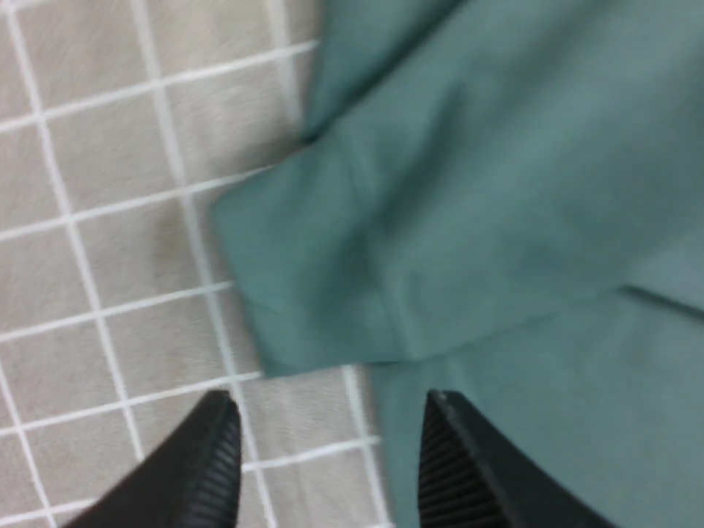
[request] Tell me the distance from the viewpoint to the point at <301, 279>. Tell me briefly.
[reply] The point at <301, 279> sits about 255 mm away.
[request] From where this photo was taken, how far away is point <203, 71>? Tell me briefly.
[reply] Roughly 242 mm from the viewpoint.
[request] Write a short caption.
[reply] Gripper above green cloth
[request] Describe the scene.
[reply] A dull green piece of cloth lies folded and overlapping on a greyish-beige surface with white grid lines. Two dark gripper fingers reach in from the bottom edge. The cloth fills most of the right side, while the left side shows bare grid.
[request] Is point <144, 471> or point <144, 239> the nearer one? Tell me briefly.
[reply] That's point <144, 471>.
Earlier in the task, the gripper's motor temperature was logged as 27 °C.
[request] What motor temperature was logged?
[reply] 27 °C
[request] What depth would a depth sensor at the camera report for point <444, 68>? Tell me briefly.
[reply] The camera is 241 mm from point <444, 68>.
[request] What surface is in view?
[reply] It is a greyish-beige surface marked with a grid of white lines.
